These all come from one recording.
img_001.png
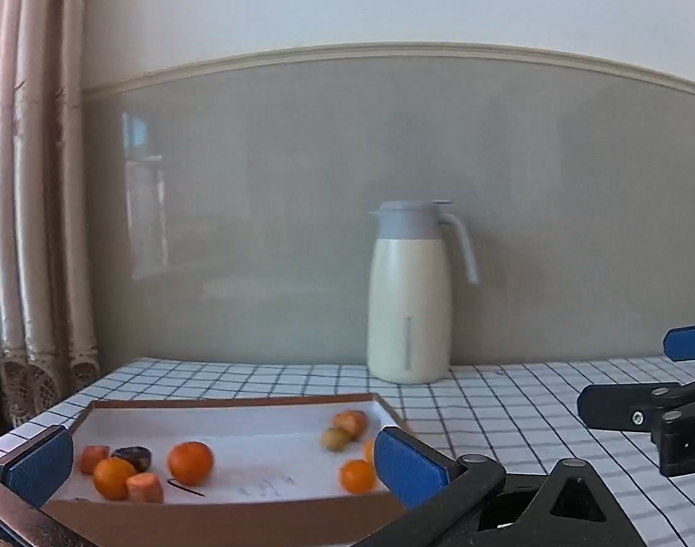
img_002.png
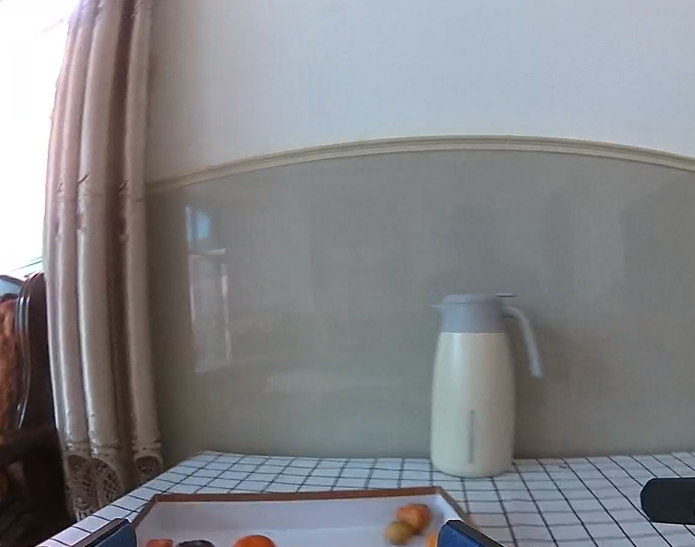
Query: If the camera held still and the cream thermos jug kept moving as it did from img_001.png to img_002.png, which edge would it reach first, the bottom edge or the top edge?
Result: the bottom edge
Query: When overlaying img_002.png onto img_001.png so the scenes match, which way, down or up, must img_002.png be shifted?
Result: up
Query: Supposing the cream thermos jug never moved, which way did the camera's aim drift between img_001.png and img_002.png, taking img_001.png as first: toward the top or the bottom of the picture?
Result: the top
